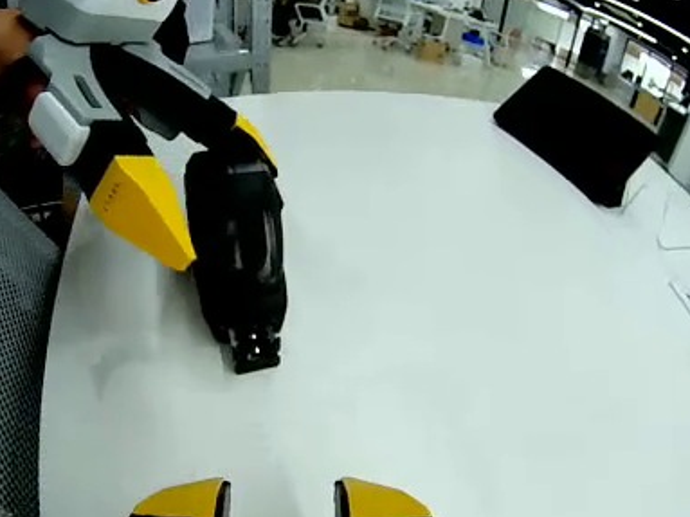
Does the surface at (575, 267) fall at a range of less than 0.73 meters from the camera? -> Yes.
farther from camera: the surface at (316, 81) or the surface at (501, 444)? -> The surface at (316, 81).
How far off is the surface at (575, 267) from the surface at (15, 364)? Answer in metres. A rough figure will do. -> Approximately 0.44 meters.
what is distance of the surface at (408, 319) to the camera
Answer in metres. A rough figure will do. -> Approximately 0.23 meters.
Can you tell how far the surface at (458, 267) is from the camera? Answer in metres. A rough figure will do. -> Approximately 0.27 meters.
Work out how far the surface at (17, 330) is from the camera's viewpoint. Answer in metres. A rough figure will do. -> Approximately 0.18 meters.
